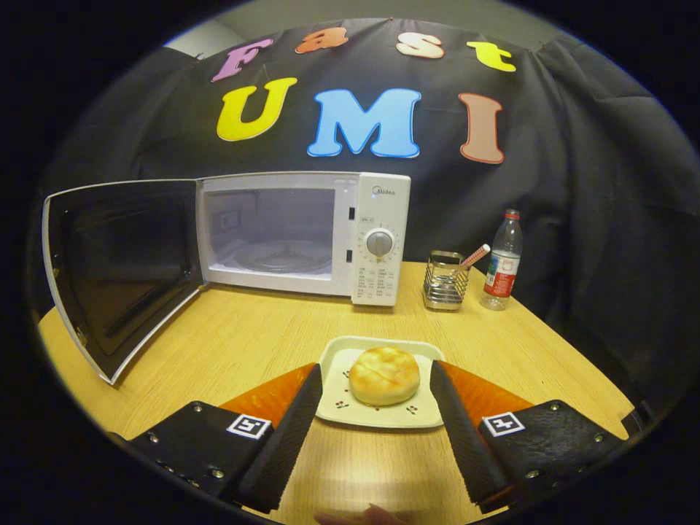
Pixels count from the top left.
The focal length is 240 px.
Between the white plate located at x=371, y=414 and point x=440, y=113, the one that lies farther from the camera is point x=440, y=113.
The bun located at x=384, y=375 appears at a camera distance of 20.1cm.
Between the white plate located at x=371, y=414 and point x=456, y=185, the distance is 66.9cm.
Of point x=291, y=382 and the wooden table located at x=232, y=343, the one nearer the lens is point x=291, y=382.
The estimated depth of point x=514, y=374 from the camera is 22.2cm.
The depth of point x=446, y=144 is 58.0cm.
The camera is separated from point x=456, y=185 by 61.1cm.
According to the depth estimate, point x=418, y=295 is 45.9cm from the camera.
